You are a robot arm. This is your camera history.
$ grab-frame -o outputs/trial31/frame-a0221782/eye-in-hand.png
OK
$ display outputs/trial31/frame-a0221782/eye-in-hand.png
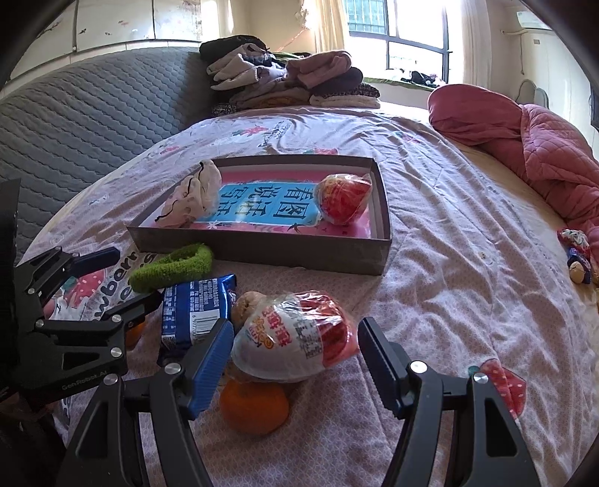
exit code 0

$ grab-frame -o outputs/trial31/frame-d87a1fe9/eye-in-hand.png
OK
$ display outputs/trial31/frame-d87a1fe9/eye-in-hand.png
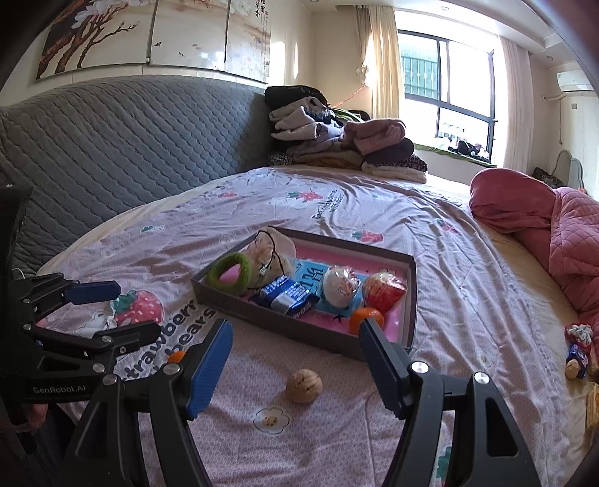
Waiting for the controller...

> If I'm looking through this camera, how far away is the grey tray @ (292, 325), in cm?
25.3 cm
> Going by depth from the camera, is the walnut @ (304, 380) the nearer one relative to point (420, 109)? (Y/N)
Y
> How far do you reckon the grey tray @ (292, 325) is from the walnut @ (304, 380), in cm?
7.4 cm
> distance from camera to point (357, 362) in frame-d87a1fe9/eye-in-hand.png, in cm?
23.3 cm
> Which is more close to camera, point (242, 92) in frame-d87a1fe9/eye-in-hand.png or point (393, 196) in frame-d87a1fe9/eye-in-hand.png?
Point (393, 196) in frame-d87a1fe9/eye-in-hand.png
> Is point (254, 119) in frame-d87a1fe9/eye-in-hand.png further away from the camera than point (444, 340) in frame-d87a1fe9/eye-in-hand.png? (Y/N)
Y
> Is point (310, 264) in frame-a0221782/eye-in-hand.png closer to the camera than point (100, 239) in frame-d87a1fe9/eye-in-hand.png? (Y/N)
Y
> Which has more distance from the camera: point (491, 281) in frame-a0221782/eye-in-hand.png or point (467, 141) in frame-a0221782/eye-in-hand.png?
Point (467, 141) in frame-a0221782/eye-in-hand.png
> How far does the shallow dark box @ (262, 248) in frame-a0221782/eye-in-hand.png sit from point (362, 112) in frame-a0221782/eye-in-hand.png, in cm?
78.1 cm
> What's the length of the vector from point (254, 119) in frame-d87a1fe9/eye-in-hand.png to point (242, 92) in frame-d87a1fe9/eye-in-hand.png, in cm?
20.5 cm
